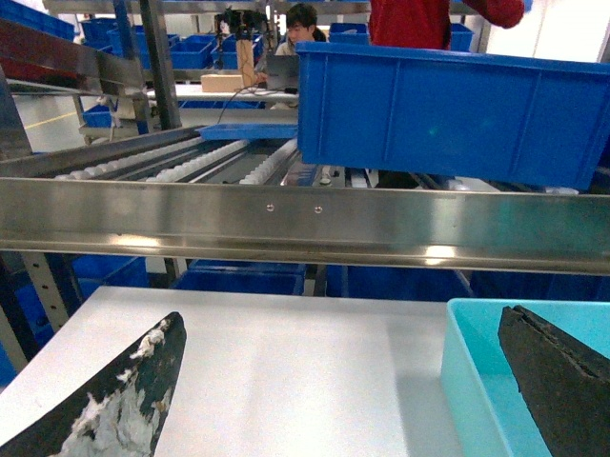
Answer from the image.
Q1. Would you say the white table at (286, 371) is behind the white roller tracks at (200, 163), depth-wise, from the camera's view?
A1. No.

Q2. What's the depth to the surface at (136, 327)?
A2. 20.2 inches.

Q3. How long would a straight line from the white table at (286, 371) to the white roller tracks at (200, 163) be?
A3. 19.6 inches.

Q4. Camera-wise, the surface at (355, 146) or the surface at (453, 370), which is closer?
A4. The surface at (453, 370).

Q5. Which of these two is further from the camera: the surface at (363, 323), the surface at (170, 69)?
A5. The surface at (170, 69).

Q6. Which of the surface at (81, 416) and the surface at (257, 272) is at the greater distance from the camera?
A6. The surface at (257, 272).

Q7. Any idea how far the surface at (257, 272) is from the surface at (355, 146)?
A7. 23.3 inches.

